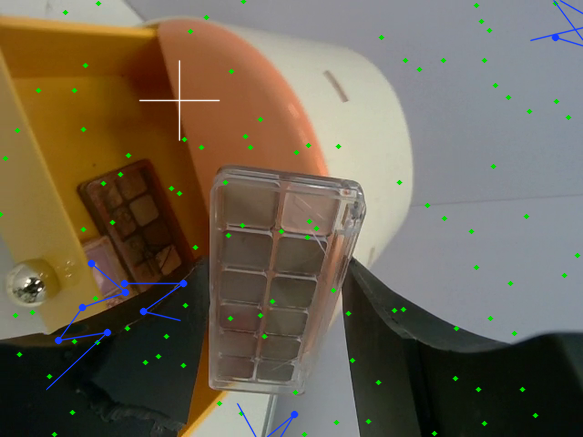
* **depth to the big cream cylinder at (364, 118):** 0.226m
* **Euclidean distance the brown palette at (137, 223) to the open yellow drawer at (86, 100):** 0.085m
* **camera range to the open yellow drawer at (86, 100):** 0.226m
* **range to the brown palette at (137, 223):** 0.249m
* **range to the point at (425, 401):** 0.061m
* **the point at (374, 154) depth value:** 0.230m
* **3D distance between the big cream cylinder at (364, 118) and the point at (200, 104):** 0.102m
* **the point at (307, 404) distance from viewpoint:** 0.554m
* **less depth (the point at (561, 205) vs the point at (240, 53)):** the point at (240, 53)
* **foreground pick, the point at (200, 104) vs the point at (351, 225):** the point at (351, 225)
